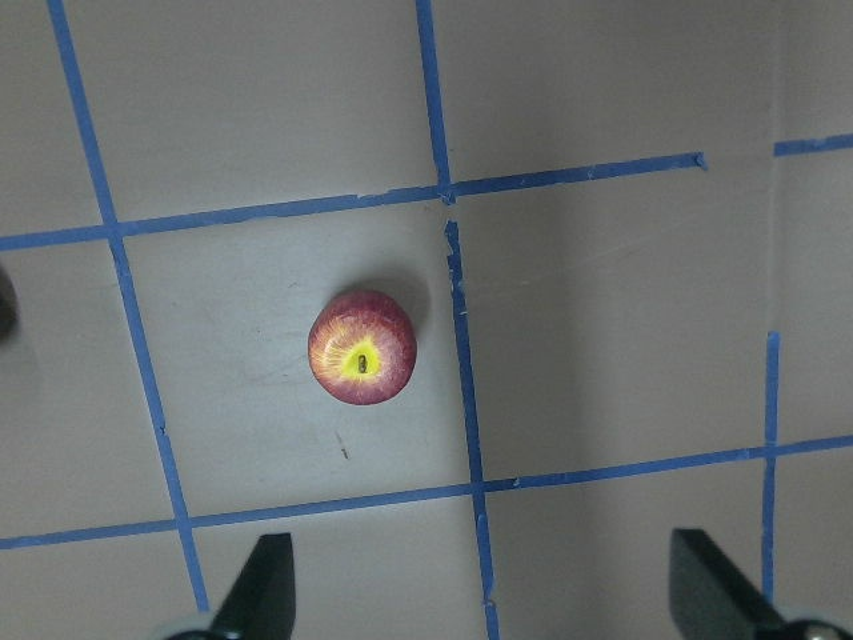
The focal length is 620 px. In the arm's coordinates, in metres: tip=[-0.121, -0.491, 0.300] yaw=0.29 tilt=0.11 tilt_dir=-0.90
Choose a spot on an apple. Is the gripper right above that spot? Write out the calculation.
Apple: at (363, 346)
Going straight down, the gripper lands at: (432, 312)
Gap right in the picture ≈ -0.048 m
Gap up in the picture ≈ -0.008 m
Picture right, in the arm's axes = (cos(yaw), sin(yaw)) = (cos(0.29), sin(0.29)) = (0.958, 0.286)
Picture up, in the arm's axes = (-sin(yaw), cos(yaw)) = (-0.286, 0.958)
Move = gap right * picture right + gap up * picture up = -0.048 * (0.958, 0.286) + (-0.008) * (-0.286, 0.958) = (-0.044, -0.021) m
New position = tip + move = (-0.121, -0.491) + (-0.044, -0.021) = (-0.165, -0.512) m
Distance to move = sqrt((-0.044)^2 + (-0.021)^2) = 0.049 m
Lined up (within 0.02 m)? 0.049 >= 0.02, so no
